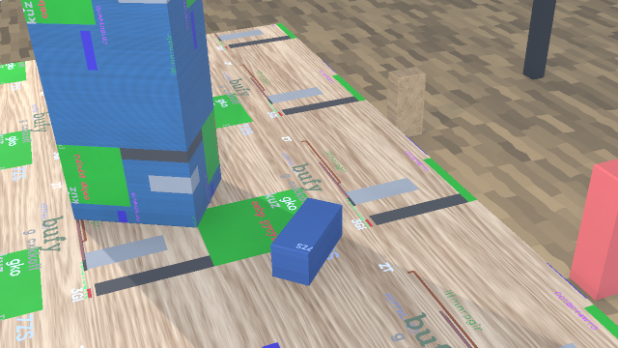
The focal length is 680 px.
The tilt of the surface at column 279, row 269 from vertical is 0 degrees.
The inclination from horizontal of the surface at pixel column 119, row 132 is 90 degrees.
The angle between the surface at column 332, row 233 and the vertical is 0 degrees.
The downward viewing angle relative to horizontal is 31 degrees.
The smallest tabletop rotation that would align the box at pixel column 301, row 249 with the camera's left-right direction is 67 degrees.
